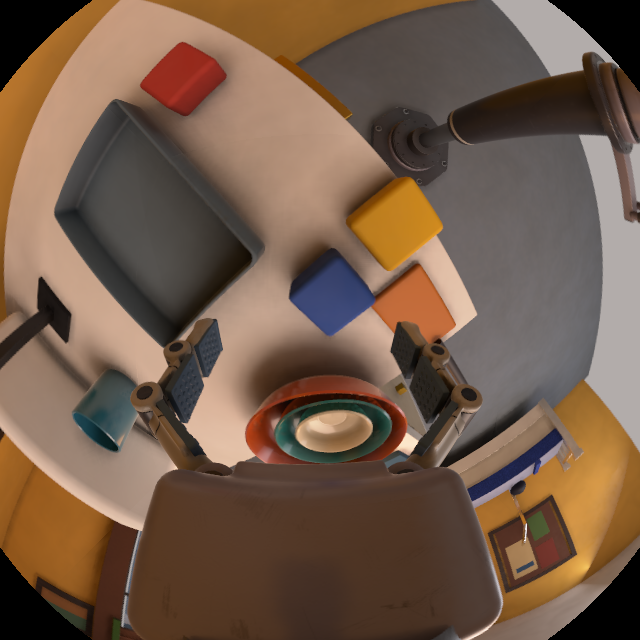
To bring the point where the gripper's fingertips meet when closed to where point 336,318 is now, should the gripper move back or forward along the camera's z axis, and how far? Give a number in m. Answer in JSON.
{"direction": "forward", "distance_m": 0.041}

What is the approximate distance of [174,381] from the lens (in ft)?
0.272

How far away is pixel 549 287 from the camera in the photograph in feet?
3.779

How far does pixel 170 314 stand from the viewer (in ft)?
0.674

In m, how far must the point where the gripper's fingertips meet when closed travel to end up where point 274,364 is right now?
0.119

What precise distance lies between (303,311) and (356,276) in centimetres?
4.7

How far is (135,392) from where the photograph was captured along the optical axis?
0.238 ft

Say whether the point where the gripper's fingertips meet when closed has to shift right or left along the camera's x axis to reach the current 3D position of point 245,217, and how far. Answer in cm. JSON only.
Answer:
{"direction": "left", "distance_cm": 5.2}

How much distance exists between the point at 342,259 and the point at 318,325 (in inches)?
2.14

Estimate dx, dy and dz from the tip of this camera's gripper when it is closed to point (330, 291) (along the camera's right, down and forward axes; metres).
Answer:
(0.015, -0.030, 0.030)

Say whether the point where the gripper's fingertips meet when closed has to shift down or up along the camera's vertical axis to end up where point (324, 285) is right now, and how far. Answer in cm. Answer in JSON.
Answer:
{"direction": "up", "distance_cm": 3.4}

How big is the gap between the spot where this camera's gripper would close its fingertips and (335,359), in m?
0.113

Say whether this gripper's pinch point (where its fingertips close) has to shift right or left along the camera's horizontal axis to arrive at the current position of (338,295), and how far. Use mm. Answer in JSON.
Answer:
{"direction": "right", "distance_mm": 21}

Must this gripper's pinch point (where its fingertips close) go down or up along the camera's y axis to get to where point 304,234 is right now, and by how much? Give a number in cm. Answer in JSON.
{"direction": "up", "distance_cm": 7.8}

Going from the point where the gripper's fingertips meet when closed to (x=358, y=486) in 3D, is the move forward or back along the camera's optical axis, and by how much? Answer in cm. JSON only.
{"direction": "back", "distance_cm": 9.7}

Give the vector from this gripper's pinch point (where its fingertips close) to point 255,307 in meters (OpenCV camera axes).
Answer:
(-0.052, -0.021, 0.072)

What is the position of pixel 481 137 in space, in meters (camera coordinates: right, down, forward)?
(0.399, -0.451, 0.362)

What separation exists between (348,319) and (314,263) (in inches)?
2.03

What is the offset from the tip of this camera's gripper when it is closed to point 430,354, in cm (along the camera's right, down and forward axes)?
(6.2, 0.8, -3.3)

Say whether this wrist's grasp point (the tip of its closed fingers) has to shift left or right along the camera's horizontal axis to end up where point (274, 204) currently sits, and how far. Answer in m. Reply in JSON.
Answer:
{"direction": "left", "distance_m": 0.028}
